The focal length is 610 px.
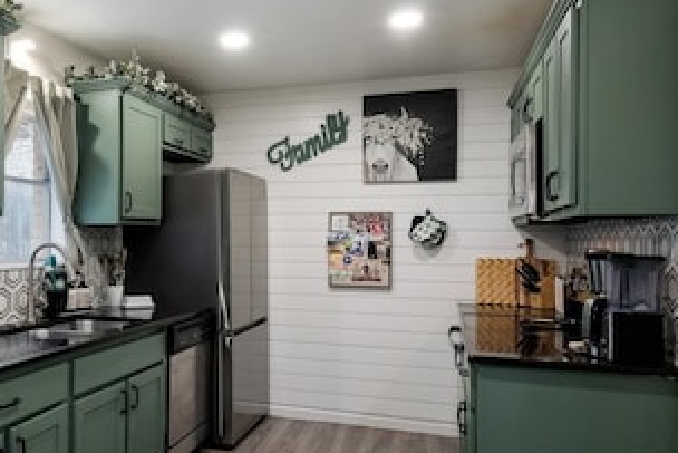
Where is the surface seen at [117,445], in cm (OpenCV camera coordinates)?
(-107, 106, 278)

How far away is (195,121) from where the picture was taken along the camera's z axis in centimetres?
464

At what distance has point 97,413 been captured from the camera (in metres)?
2.59

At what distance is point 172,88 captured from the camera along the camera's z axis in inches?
162

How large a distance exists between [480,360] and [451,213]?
7.79ft

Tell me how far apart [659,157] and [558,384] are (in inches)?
33.9

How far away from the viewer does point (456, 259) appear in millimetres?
4765

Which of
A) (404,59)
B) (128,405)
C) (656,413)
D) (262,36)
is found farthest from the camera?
(404,59)

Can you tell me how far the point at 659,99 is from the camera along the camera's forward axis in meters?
2.45

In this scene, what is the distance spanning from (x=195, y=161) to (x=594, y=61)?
10.5 ft

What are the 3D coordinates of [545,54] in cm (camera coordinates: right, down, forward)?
(89, -78, 313)

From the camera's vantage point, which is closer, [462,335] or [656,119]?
[656,119]

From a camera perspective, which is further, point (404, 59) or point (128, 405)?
point (404, 59)

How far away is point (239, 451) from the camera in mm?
3992

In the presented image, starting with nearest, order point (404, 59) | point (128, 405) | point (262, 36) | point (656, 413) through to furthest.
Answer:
point (656, 413), point (128, 405), point (262, 36), point (404, 59)

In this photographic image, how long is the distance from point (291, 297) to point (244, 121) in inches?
58.3

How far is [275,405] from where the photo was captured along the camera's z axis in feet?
16.1

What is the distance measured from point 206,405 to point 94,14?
8.22ft

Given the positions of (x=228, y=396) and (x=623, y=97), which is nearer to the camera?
(x=623, y=97)

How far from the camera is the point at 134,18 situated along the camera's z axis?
327 cm

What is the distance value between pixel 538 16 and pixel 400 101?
128cm

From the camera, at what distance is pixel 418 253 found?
15.7 ft

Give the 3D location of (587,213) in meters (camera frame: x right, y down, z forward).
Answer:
(0.84, -0.04, 2.47)
